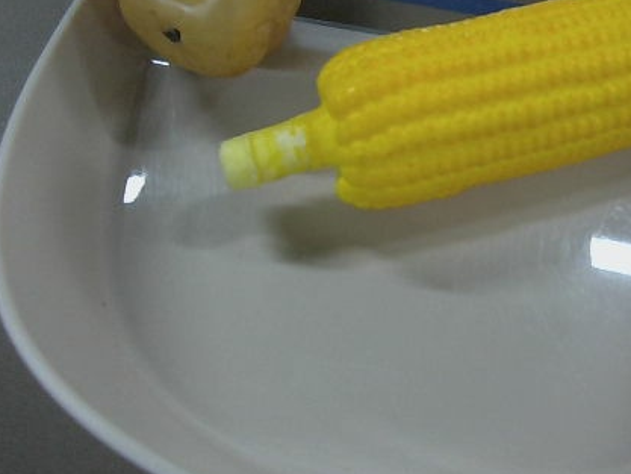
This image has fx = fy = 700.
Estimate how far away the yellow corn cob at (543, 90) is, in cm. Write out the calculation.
True size ≈ 4.6 cm
Endpoints: (526, 7), (559, 165)
Size in the image = √((559 − 526)² + (165 − 7)²) = 161 px
Distance from the camera = focal length × true size ÷ size in the image = 700 × 4.6 ÷ 161 = 20.0 cm
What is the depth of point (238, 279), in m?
0.208
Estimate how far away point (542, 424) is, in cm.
19.2
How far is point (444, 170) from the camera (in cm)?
19.1
